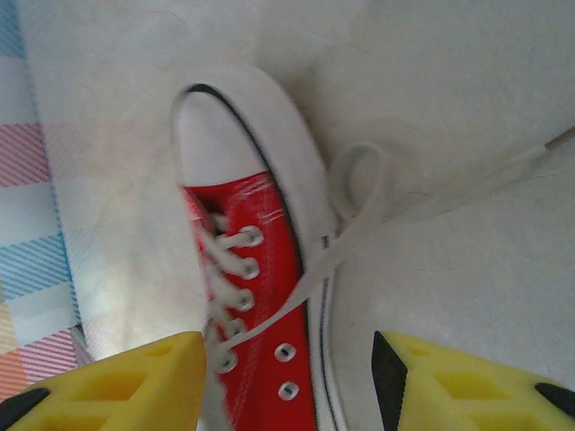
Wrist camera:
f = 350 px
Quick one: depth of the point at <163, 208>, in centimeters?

28.3 centimeters

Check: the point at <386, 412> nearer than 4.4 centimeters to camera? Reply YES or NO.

NO

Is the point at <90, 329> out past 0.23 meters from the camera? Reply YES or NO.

YES

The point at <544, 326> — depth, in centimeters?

11.9 centimeters

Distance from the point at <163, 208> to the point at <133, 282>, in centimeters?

12.5 centimeters

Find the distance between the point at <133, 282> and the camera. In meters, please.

0.364 meters

